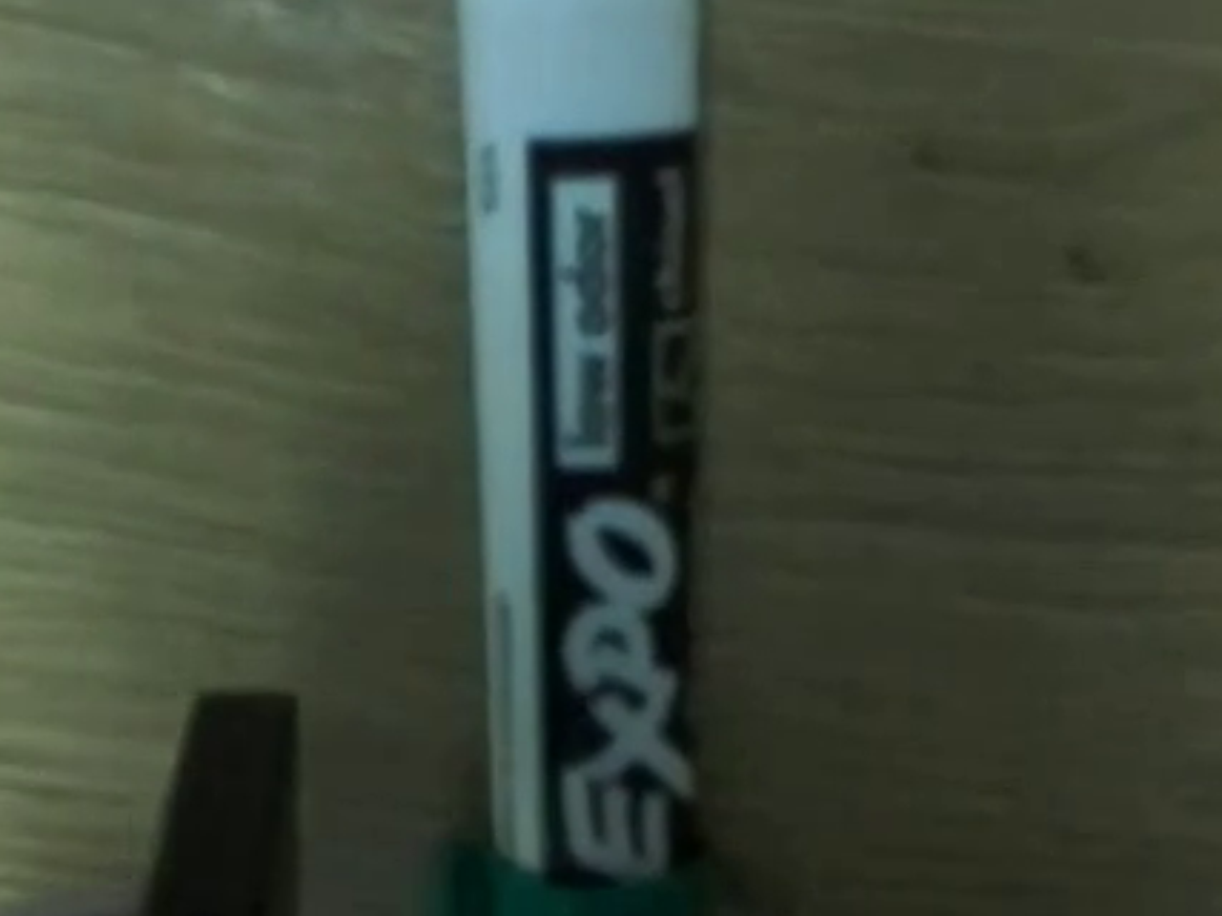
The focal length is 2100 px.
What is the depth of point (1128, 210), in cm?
17.0
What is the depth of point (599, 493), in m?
0.168
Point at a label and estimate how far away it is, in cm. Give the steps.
Position in the image: (616, 184)
Endpoints: (614, 142), (618, 880)
Apparent size = sqrt((618 - 614)^2 + (880 - 142)^2) = 738 px
True size ≈ 6.1 cm
Depth = focal length * true size / apparent size = 2100 * 6.1 / 738 = 17.4 cm
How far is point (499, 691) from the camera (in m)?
0.178
